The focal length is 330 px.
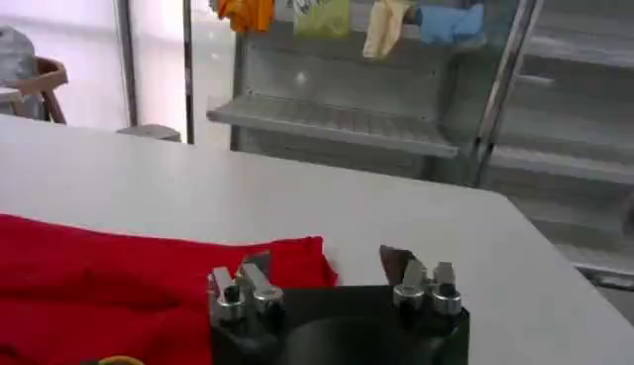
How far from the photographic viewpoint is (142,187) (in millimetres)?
472

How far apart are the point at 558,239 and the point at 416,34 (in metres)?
1.04

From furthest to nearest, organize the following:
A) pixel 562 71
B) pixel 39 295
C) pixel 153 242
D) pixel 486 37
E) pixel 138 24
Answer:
pixel 138 24 > pixel 562 71 > pixel 486 37 > pixel 153 242 > pixel 39 295

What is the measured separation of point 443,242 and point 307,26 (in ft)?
2.80

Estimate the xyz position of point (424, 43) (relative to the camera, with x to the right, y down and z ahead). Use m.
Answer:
(0.329, -0.462, 1.038)

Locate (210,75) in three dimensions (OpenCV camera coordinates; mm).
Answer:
(-410, -417, 1212)

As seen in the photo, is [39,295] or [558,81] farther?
[558,81]

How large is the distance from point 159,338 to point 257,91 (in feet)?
4.54

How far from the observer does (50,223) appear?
356mm

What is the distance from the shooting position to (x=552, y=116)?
4.317 ft

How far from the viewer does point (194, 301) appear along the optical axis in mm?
289

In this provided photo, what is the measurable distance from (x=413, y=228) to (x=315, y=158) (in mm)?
1119

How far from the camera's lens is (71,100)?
1.91 m

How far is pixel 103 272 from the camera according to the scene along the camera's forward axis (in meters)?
0.29

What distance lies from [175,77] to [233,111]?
760 mm

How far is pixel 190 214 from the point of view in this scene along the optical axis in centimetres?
42.4

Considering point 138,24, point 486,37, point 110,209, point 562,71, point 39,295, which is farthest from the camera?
point 138,24

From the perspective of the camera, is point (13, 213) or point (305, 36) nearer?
point (13, 213)

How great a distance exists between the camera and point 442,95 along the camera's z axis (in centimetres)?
139.6

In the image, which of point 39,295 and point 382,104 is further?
point 382,104

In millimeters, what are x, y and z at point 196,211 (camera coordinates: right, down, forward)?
(-165, 30, 434)

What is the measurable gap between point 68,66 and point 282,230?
2102mm

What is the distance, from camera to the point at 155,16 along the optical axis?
5.375 ft
